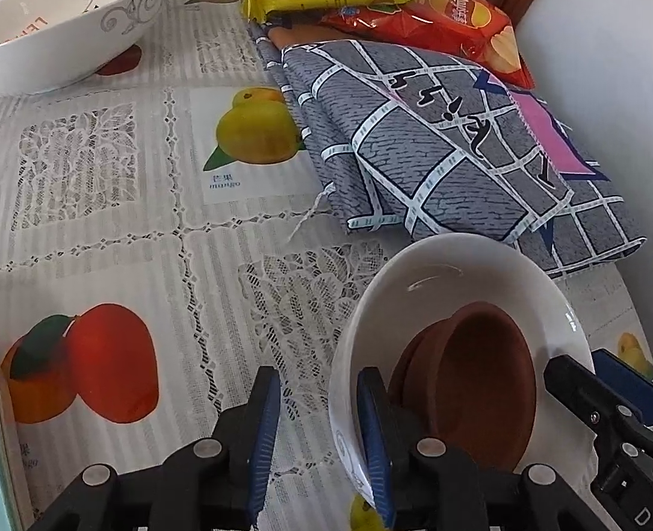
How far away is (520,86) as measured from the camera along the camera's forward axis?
0.283 metres

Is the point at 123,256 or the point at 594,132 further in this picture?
the point at 594,132

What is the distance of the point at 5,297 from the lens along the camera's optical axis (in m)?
0.130

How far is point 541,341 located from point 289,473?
0.127 meters

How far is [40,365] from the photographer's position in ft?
0.405

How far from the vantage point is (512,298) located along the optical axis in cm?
14.9

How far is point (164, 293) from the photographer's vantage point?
0.156 meters

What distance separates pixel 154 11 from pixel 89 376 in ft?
0.763

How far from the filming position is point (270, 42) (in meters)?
0.263

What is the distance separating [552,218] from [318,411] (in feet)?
0.686

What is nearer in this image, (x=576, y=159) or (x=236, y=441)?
(x=236, y=441)

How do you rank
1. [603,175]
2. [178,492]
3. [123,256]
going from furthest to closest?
[603,175] → [123,256] → [178,492]

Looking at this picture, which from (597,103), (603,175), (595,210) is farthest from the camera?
(597,103)

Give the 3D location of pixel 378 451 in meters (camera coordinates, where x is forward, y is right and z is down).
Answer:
(0.080, 0.013, 0.044)

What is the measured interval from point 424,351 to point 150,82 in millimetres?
243

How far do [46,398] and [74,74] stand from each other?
0.660 feet

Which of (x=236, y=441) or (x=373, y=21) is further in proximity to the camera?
(x=373, y=21)

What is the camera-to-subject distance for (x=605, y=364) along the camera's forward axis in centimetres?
14.3

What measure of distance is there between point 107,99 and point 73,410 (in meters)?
0.191

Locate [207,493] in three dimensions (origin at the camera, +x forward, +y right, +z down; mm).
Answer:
(63, -24, 47)

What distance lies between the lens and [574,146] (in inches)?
10.38

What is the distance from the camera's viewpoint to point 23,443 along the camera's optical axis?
10.6 cm

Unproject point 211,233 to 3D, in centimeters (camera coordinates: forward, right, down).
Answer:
(17.7, -5.7, -1.6)
